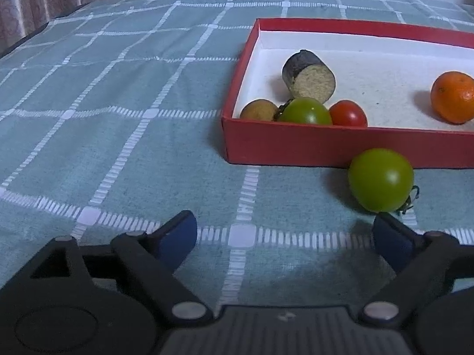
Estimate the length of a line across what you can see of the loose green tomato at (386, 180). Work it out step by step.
Real size ≈ 3.4 cm
Edge pixels: (348, 182), (414, 179)
Apparent size = √((414 − 348)² + (182 − 179)²) = 66 px
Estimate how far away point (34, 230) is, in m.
0.142
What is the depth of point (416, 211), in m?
0.170
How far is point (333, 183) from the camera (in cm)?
18.5
